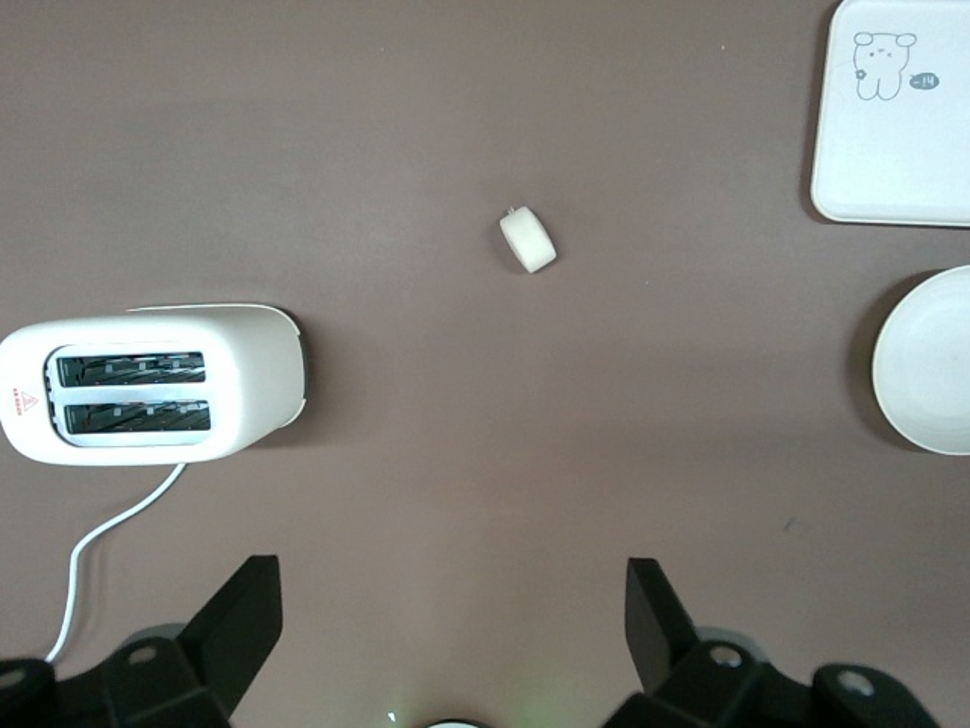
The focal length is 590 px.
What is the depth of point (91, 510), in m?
0.68
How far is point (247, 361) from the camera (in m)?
0.51
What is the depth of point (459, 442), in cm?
65.4
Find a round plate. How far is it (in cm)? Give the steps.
Pixel: (920, 360)
Edges: (921, 284), (921, 446)
Apparent size = 446 - 284 = 162 px
True size: about 17.2 cm
Distance = focal length * true size / apparent size = 590 * 17.2 / 162 = 62.6 cm
